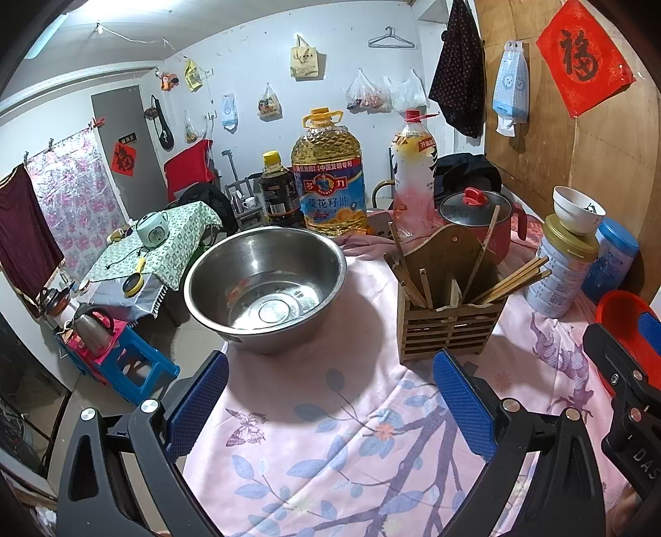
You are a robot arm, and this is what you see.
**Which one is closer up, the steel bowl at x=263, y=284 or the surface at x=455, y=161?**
the steel bowl at x=263, y=284

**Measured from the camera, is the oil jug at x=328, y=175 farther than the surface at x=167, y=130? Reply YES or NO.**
NO

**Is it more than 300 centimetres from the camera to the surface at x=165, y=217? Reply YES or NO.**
NO

